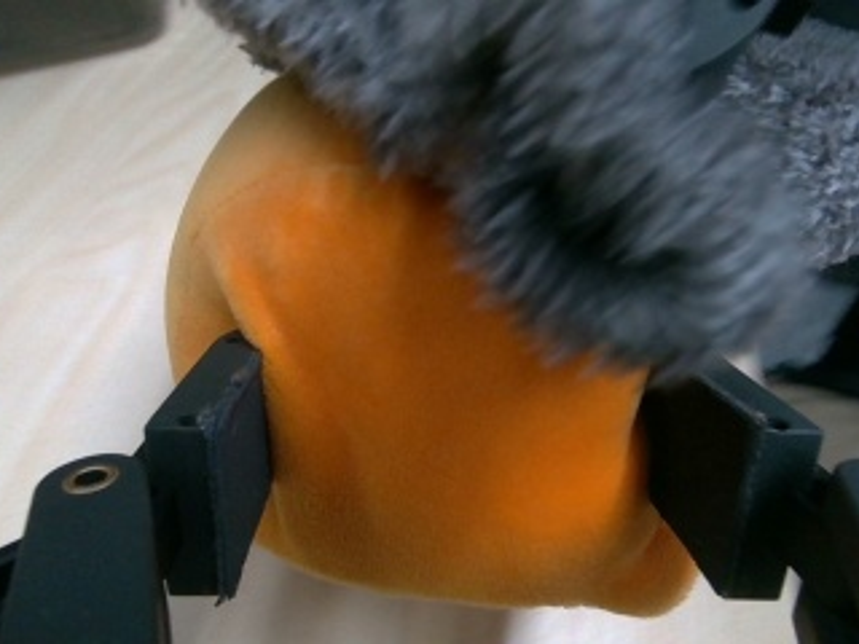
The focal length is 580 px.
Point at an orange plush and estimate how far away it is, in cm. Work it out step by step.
Position in the image: (457, 495)
Endpoints: (183, 221), (626, 610)
Span in the image = sqrt((626 - 183)**2 + (610 - 221)**2) = 590 px
Physical span ~ 9.2 cm
Depth = focal length * physical span / span in the image = 580 * 9.2 / 590 = 9.0 cm
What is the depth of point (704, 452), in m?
0.08
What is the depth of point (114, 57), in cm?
29.1
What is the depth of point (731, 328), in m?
0.06
